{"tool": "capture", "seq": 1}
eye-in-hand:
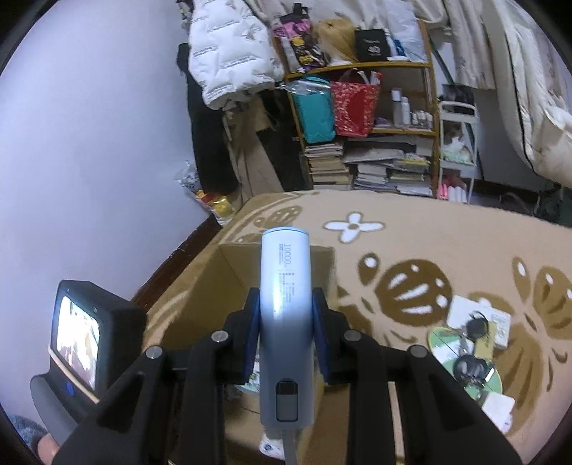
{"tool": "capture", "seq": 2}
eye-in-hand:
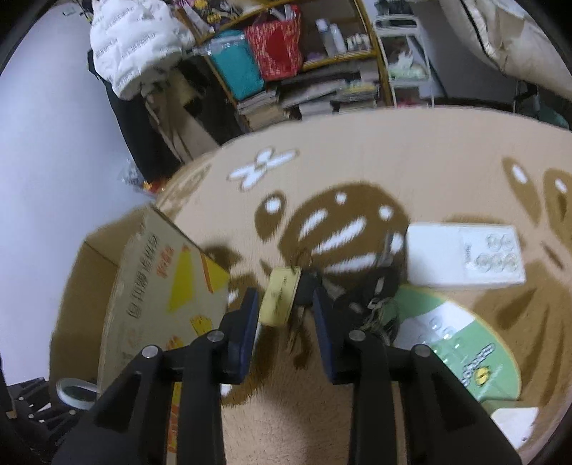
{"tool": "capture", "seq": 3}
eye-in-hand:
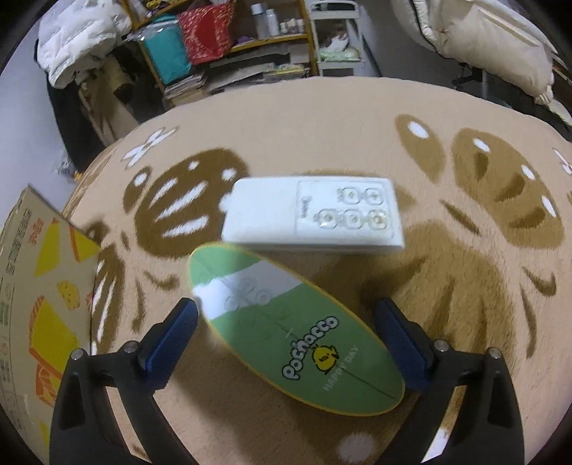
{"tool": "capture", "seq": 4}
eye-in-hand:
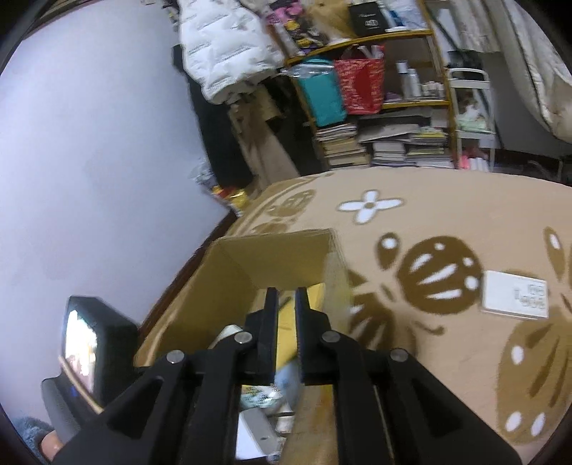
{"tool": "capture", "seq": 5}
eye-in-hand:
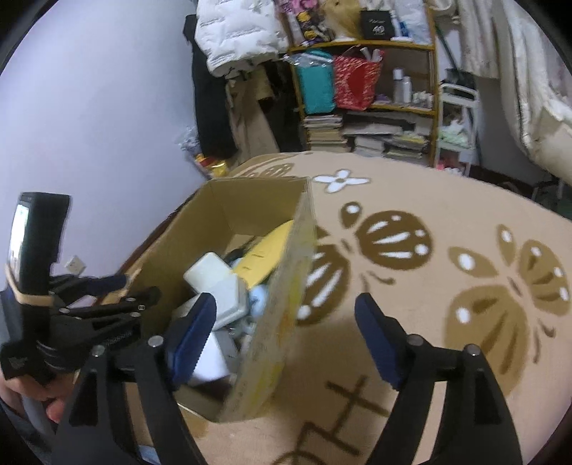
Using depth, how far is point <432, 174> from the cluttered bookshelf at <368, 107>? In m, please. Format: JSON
{"estimate_m": 0.65}
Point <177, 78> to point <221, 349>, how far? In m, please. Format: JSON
{"estimate_m": 1.31}
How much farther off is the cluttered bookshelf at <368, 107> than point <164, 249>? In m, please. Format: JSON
{"estimate_m": 0.61}
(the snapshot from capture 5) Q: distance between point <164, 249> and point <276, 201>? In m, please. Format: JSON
{"estimate_m": 0.15}
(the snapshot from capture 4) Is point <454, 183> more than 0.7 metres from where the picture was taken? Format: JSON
{"estimate": false}
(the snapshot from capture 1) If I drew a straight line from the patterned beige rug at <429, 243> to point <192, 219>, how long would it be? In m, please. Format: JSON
{"estimate_m": 1.22}
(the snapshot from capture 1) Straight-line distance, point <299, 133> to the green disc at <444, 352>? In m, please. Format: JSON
{"estimate_m": 1.06}
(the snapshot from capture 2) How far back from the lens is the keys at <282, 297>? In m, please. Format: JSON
{"estimate_m": 0.16}
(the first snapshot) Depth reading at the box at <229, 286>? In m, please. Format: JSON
{"estimate_m": 0.28}
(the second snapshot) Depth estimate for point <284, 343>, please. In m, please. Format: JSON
{"estimate_m": 0.15}
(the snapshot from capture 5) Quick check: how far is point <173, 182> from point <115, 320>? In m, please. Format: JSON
{"estimate_m": 1.19}
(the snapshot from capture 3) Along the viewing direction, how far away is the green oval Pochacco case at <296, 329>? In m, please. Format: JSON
{"estimate_m": 0.10}
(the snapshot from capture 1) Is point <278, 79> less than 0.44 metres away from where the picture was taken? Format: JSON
{"estimate": false}
